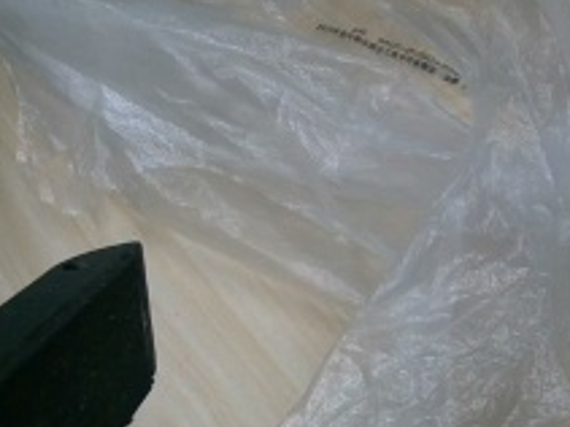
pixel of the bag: (x=452, y=217)
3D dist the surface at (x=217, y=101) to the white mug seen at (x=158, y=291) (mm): not in the image
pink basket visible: no
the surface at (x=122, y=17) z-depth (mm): 232
